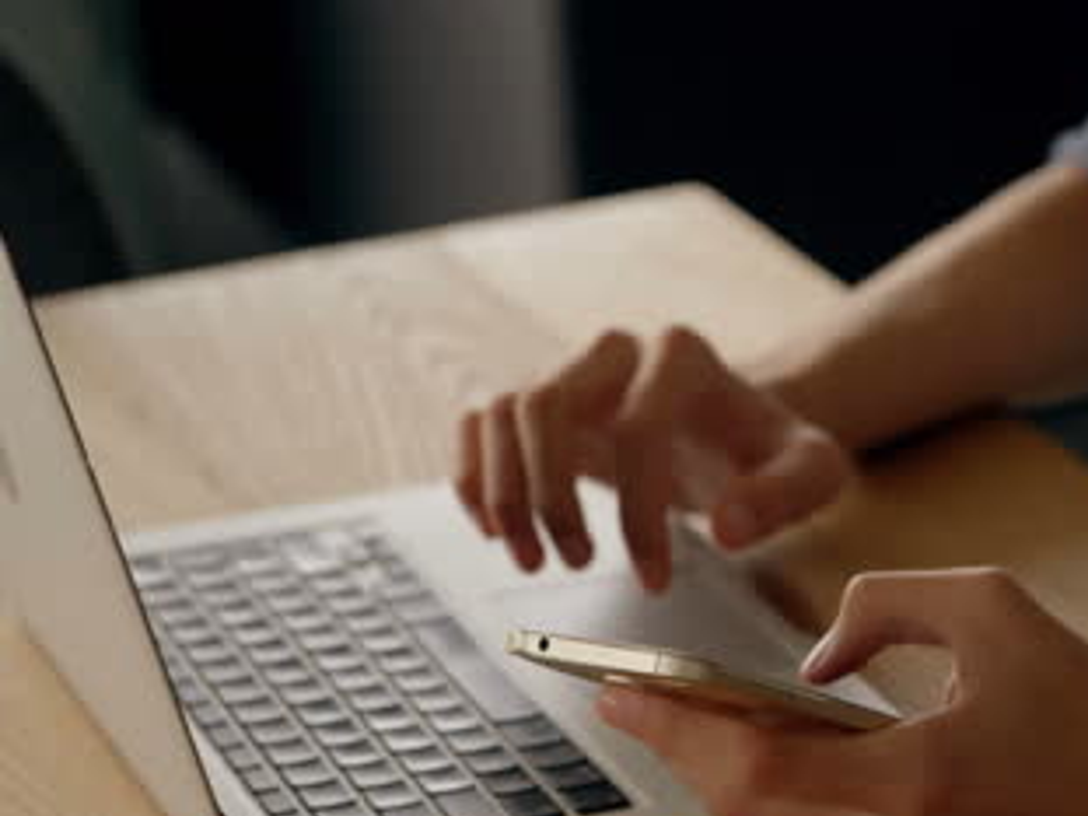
How far does the smartphone @ column 687, row 677 extend at its longest?
A) 3 cm B) 2 cm C) 13 cm D) 7 cm
-> C) 13 cm
Find the real distance, not the image one, between the laptop keyboard @ column 355, row 698 and the smartphone @ column 687, row 677.
A) 111 cm B) 68 cm C) 41 cm D) 25 cm
-> D) 25 cm
Farther one, the smartphone @ column 687, row 677 or the laptop keyboard?
A) the smartphone B) the laptop keyboard
-> B) the laptop keyboard
